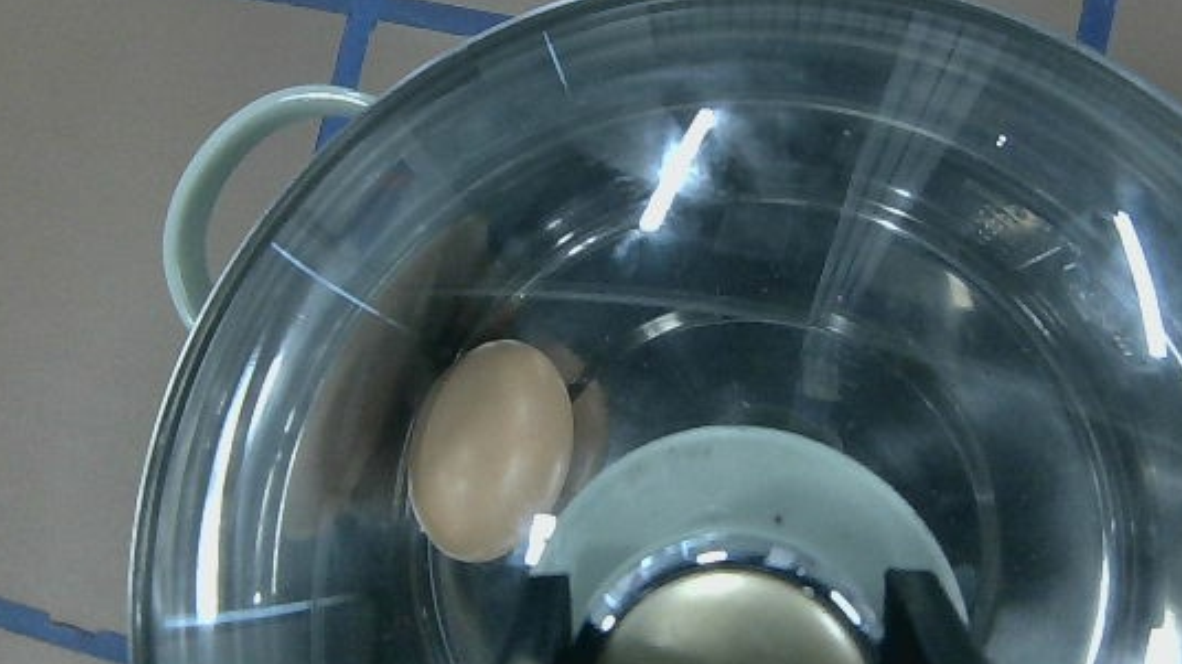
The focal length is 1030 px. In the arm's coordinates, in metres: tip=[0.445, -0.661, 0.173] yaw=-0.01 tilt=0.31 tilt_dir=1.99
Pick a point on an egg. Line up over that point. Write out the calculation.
Egg: pixel (495, 431)
Spot straight below the gripper: (723, 629)
Gap right in the image ≈ -0.065 m
Gap up in the image ≈ 0.031 m
Image right, in the arm's axes = (cos(yaw), sin(yaw)) = (cos(-0.01), sin(-0.01)) = (1.000, -0.010)
Image up, in the arm's axes = (-sin(yaw), cos(yaw)) = (0.010, 1.000)
Move = gap right · image right + gap up · image up = -0.065 · (1.000, -0.010) + 0.031 · (0.010, 1.000) = (-0.065, 0.032) m
Target = tip + move = (0.445, -0.661) + (-0.065, 0.032) = (0.380, -0.629) m
Length of the move = √((-0.065)² + 0.032²) = 0.072 m
Lined up before the move (within 0.02 m)? 0.072 ≥ 0.02, so no
